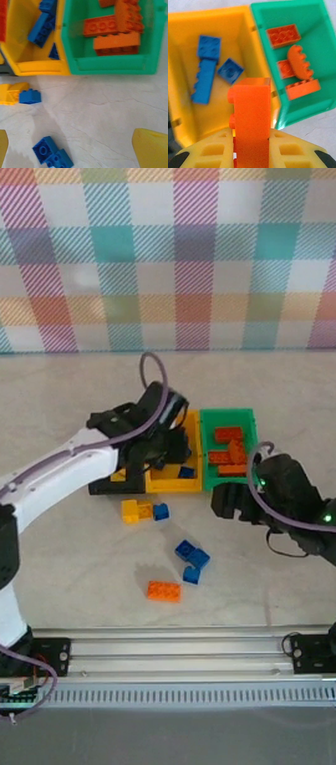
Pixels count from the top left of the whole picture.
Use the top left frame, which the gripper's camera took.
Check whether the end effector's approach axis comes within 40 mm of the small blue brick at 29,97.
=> Nope.
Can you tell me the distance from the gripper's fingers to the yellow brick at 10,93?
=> About 225 mm.
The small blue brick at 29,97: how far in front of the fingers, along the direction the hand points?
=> About 148 mm.
